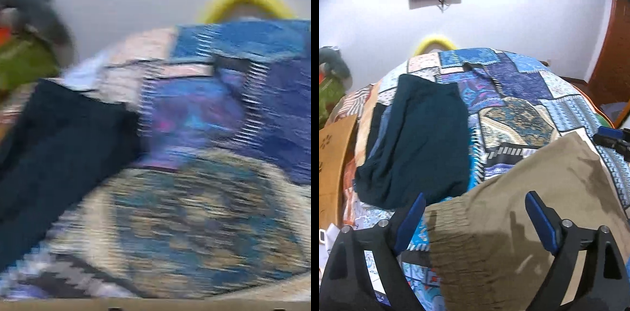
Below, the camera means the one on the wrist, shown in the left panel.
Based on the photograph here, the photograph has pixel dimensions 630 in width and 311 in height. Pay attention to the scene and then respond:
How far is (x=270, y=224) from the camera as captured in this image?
288 millimetres

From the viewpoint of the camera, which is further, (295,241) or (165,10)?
(165,10)

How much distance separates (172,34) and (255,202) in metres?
0.477

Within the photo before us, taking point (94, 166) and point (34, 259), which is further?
point (94, 166)

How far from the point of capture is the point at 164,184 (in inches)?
12.71

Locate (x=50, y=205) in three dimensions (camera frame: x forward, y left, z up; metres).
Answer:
(0.391, 0.127, -0.056)

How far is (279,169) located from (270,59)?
25.7 cm

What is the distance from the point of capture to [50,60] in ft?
5.566

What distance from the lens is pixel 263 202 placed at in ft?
0.988

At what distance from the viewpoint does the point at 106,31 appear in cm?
155.3

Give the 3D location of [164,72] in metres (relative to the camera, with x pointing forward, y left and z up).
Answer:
(0.604, -0.013, 0.153)

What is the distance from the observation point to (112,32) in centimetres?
154.6

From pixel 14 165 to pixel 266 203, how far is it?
1.110 ft

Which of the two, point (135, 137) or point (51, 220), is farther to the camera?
point (135, 137)

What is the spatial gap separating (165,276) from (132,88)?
419mm

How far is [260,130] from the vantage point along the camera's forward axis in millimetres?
426

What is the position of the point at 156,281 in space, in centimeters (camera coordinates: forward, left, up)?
(25.0, 0.0, -9.7)

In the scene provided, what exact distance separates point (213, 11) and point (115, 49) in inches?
29.41

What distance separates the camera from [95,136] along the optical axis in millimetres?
449

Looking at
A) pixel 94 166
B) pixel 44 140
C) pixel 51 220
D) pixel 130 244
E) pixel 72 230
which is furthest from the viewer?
pixel 44 140

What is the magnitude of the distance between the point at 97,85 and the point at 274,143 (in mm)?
376

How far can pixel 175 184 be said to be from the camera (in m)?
0.320

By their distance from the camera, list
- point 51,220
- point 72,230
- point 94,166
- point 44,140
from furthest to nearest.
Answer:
point 44,140 > point 94,166 > point 51,220 > point 72,230
